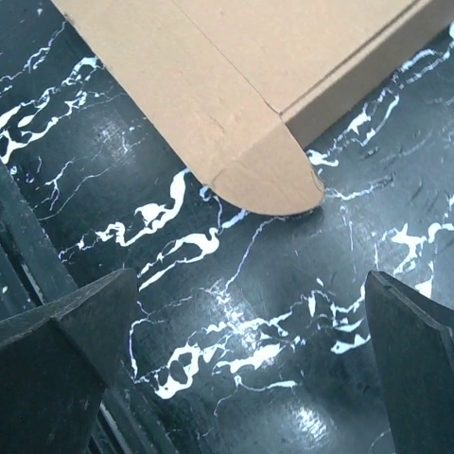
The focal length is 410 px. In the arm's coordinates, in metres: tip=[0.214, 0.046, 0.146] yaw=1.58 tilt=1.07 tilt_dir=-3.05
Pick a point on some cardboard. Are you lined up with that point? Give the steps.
Cardboard: pixel (242, 71)
Where the gripper would land if it went straight down: (286, 293)
Offset right in the picture ≈ -0.016 m
Offset up in the picture ≈ 0.127 m
Picture right, in the arm's axes = (cos(yaw), sin(yaw)) = (cos(1.58), sin(1.58)) = (-0.009, 1.000)
Picture up, in the arm's axes = (-sin(yaw), cos(yaw)) = (-1.000, -0.009)
Move = offset right × picture right + offset up × picture up = -0.016 × (-0.009, 1.000) + 0.127 × (-1.000, -0.009) = (-0.127, -0.017) m
New position = tip + move = (0.214, 0.046) + (-0.127, -0.017) = (0.087, 0.029) m
Distance to move = √((-0.127)² + (-0.017)²) = 0.128 m
Lined up (within 0.02 m)? 0.128 ≥ 0.02, so no
